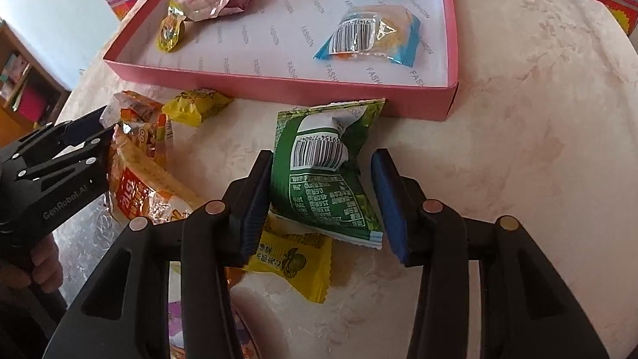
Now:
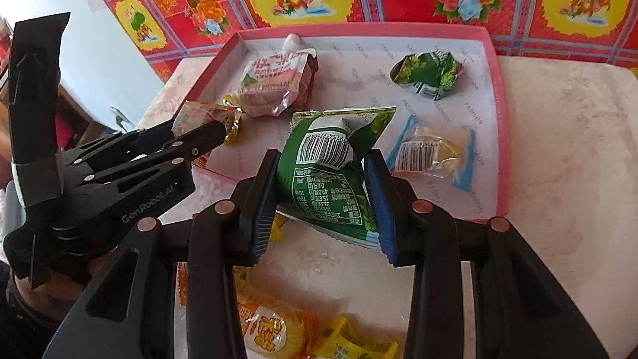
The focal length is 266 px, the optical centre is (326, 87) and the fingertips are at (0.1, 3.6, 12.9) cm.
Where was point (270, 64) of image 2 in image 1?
out of view
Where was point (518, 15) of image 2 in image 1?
out of view
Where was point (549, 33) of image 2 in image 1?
out of view
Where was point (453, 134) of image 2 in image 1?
[391, 12]
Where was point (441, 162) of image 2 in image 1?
[379, 39]
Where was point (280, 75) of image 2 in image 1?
out of view
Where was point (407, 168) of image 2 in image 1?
[341, 49]
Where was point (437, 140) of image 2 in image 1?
[373, 17]
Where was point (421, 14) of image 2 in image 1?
out of view
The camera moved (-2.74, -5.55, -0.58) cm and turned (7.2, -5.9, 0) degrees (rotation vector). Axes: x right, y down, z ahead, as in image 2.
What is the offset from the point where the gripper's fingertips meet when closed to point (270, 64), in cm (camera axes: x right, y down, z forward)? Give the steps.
In image 1: out of view, so can't triangulate
Estimated depth: about 24.3 cm
Right of the camera = (x - centre x) * depth / focal length = (270 - 326) * 24.3 / 266 = -5.1 cm
Down from the camera = (y - centre y) * depth / focal length = (64 - 87) * 24.3 / 266 = -2.1 cm
From the fingertips = (right, down, depth) - fingertips = (-5.1, -2.1, 24.3) - (0.1, 3.6, 12.9) = (-5.2, -5.7, 11.4) cm
Would the fingertips close on that exact spot? no
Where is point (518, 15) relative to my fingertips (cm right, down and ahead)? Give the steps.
In image 1: out of view, so can't triangulate
Estimated depth: about 18.9 cm
Right of the camera: about 17.5 cm
Down from the camera: about -6.6 cm
From the fingertips = (right, down, depth) - fingertips = (17.5, -6.6, 18.9) - (0.1, 3.6, 12.9) = (17.4, -10.2, 6.0) cm
Would the fingertips close on that exact spot? no
